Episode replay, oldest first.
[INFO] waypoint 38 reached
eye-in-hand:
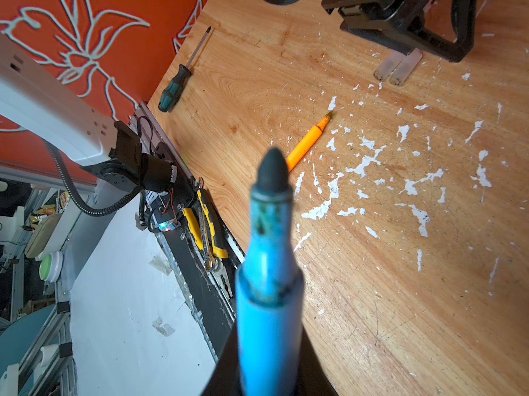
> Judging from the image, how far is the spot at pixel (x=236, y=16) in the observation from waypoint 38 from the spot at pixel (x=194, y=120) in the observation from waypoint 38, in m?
0.223 m
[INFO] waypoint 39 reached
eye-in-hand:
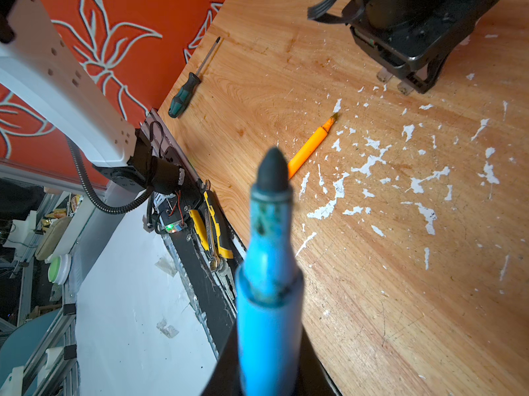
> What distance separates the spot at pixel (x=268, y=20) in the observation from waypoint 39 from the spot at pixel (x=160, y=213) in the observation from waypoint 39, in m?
0.436 m
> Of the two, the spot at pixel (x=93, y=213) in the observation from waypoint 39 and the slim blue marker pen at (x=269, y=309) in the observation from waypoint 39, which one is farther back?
the spot at pixel (x=93, y=213) in the observation from waypoint 39
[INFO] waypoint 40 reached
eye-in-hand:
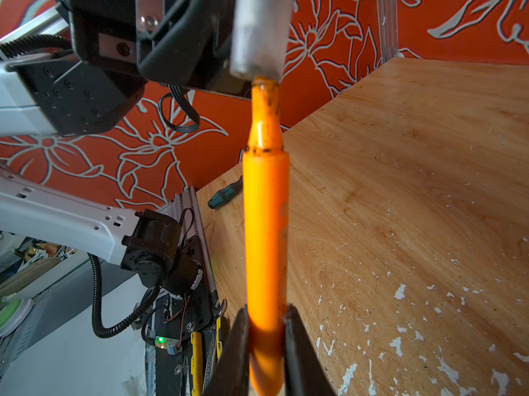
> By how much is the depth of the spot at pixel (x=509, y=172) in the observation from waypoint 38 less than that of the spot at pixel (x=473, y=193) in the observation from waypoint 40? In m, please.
0.120 m
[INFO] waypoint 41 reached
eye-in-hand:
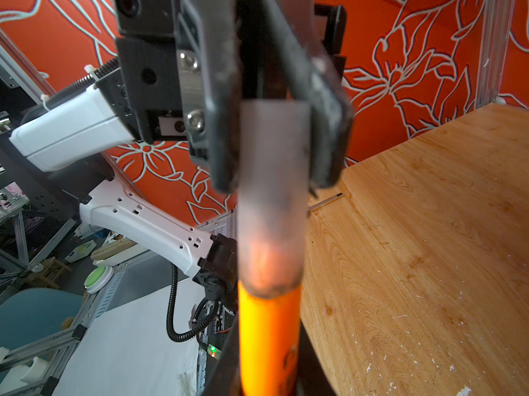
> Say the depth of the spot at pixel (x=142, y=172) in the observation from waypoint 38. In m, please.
0.391 m
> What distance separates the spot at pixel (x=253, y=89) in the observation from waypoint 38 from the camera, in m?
0.388 m
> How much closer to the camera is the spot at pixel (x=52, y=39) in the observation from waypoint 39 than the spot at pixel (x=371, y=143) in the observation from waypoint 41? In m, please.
0.449 m
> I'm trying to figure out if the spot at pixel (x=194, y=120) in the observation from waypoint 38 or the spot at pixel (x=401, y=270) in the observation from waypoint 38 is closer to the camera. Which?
the spot at pixel (x=401, y=270) in the observation from waypoint 38
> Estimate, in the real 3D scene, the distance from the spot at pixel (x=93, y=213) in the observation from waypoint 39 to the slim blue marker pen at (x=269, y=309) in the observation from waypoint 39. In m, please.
0.866 m
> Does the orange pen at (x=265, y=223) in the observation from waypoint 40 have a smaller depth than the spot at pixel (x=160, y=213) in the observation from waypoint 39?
yes
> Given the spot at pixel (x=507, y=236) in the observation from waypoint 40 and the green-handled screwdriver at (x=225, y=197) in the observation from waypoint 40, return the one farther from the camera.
the green-handled screwdriver at (x=225, y=197) in the observation from waypoint 40
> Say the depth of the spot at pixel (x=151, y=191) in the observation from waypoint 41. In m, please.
0.677 m
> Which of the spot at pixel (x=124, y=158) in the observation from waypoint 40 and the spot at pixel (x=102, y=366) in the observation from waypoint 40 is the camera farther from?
the spot at pixel (x=124, y=158) in the observation from waypoint 40
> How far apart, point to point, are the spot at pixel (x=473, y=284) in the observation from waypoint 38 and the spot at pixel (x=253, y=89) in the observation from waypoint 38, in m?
0.375 m
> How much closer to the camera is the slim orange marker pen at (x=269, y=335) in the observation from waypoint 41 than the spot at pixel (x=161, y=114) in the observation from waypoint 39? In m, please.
0.556 m
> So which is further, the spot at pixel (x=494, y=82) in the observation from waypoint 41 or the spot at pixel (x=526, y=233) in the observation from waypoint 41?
the spot at pixel (x=494, y=82) in the observation from waypoint 41
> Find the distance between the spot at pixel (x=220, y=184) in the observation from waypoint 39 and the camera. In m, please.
0.399 m
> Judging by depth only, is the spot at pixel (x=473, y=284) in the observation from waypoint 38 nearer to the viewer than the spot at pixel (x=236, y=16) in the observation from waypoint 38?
yes
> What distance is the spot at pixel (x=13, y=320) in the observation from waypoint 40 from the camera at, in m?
0.582 m
